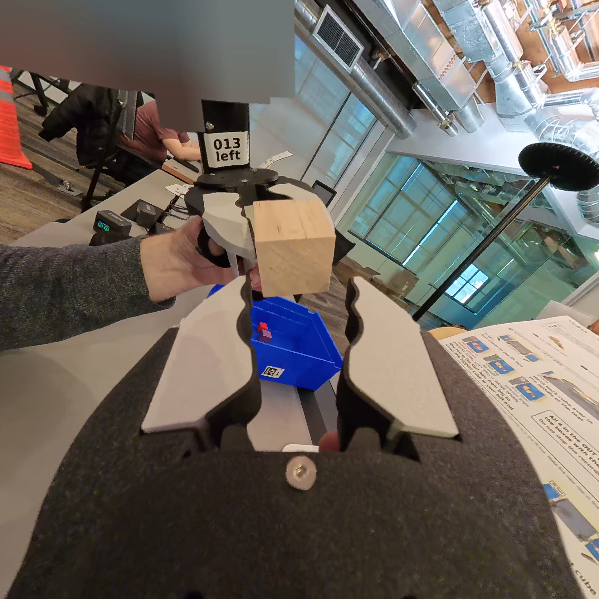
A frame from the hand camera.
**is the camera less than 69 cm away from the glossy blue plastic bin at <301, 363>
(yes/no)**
Yes.

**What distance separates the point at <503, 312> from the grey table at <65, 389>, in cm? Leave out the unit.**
590.2

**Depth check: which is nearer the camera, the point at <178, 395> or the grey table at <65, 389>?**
point at <178, 395>

